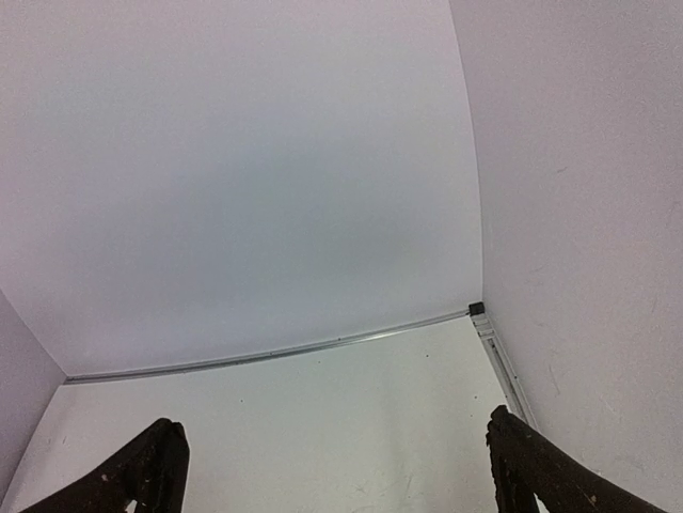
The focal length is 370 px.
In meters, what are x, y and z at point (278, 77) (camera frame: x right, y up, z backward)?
(-0.080, 0.259, -0.480)

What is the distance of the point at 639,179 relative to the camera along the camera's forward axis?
19.1cm

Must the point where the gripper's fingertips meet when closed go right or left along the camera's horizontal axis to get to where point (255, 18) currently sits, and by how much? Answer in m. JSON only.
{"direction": "left", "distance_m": 0.111}

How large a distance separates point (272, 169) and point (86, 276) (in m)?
0.488

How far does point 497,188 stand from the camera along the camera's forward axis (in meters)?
0.489

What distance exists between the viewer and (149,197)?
22.81 inches

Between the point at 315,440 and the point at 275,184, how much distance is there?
420 mm

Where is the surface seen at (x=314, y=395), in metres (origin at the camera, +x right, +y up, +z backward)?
(-0.035, -0.247, -0.631)

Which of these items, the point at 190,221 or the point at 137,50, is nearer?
the point at 137,50

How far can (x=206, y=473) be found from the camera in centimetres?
52.8

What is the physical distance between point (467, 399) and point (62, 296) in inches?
34.98

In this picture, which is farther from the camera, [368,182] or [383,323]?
[383,323]

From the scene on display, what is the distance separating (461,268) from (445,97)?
0.316 metres

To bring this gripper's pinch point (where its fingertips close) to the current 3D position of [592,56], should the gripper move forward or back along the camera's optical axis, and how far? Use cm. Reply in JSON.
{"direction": "forward", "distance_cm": 10.3}

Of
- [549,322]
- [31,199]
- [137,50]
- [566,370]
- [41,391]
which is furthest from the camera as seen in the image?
[41,391]

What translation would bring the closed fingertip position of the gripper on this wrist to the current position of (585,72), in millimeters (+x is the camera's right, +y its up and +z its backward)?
(193, 195, -119)

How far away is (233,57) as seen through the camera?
0.460m

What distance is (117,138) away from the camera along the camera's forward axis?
1.703 ft

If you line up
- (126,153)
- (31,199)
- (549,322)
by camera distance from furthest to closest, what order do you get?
(31,199), (126,153), (549,322)

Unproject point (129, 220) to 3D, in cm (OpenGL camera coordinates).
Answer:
(-37.5, 7.0, -60.3)

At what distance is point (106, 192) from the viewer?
1.878 ft

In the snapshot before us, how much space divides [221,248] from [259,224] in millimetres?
89

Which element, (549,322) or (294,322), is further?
(294,322)

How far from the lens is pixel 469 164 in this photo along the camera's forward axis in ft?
1.810

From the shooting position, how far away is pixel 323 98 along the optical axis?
499 millimetres

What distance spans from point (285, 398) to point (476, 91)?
1.964ft

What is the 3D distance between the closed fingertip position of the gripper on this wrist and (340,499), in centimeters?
46.3
